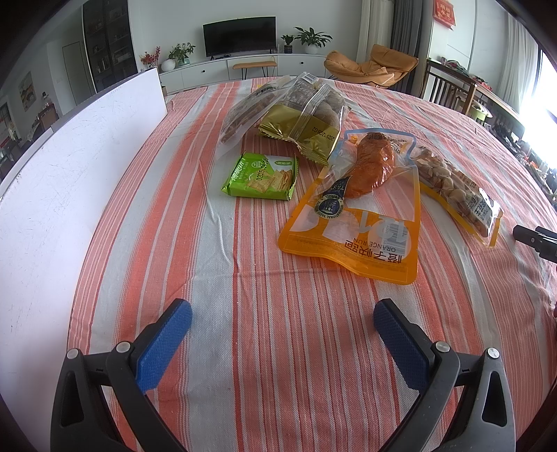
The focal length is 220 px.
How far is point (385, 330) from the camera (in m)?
0.091
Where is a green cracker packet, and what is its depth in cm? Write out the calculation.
Position in the image: (262, 176)
Opposite edges: (231, 173), (295, 180)
Span in pixels = √((295 - 231)² + (180 - 173)²) = 64 px
Physical span ≈ 5.1 cm
Depth = focal length · physical span / span in pixels = 220 · 5.1 / 64 = 17.5 cm
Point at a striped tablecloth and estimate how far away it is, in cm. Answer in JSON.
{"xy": [264, 348], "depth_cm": 10.0}
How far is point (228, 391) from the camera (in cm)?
8.5
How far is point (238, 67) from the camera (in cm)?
178.6
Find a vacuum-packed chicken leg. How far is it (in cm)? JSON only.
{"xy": [366, 195], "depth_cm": 16.4}
